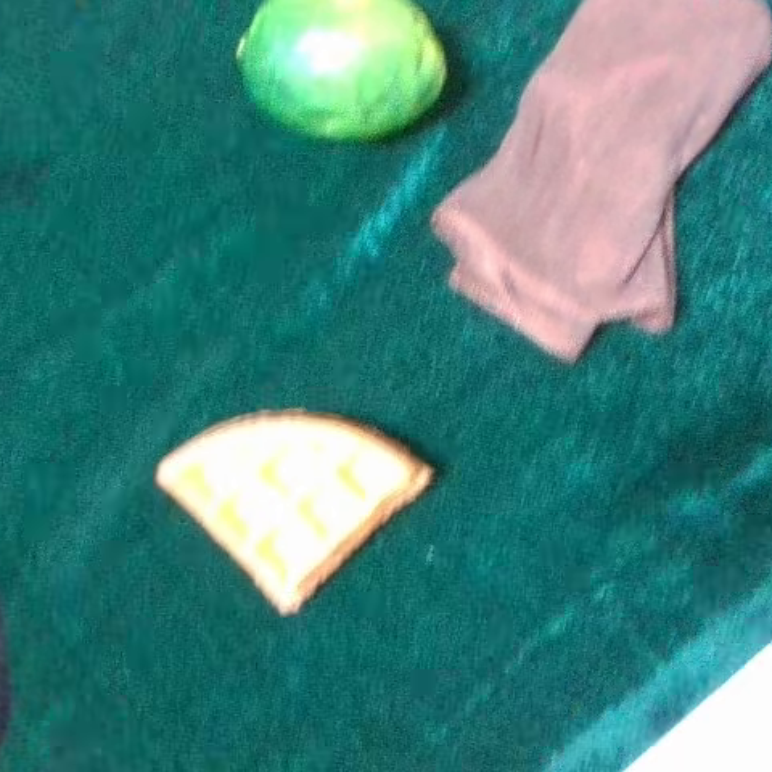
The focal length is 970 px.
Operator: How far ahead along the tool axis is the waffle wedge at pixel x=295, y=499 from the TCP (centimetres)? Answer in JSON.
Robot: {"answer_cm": 26.1}
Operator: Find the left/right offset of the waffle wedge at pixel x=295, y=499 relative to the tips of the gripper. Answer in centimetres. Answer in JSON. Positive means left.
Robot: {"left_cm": 3.3}
